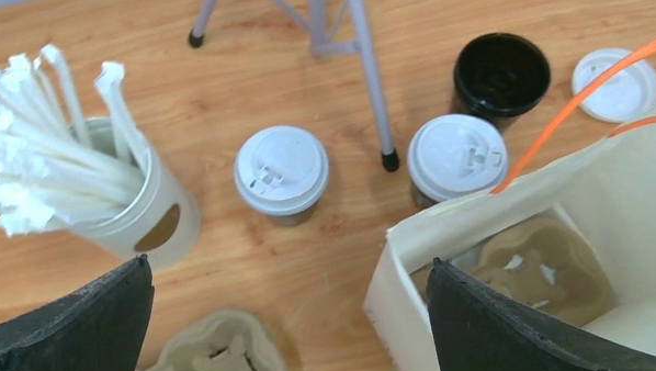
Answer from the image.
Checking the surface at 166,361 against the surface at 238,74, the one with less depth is the surface at 166,361.
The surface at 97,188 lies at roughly 368mm from the camera.
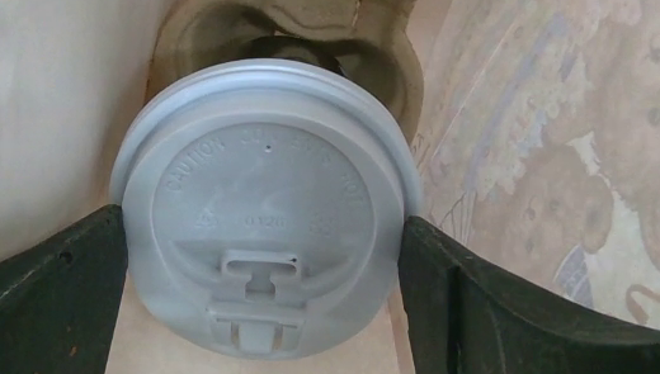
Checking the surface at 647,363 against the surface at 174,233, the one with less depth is the surface at 647,363.
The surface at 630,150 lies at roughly 144mm from the camera.
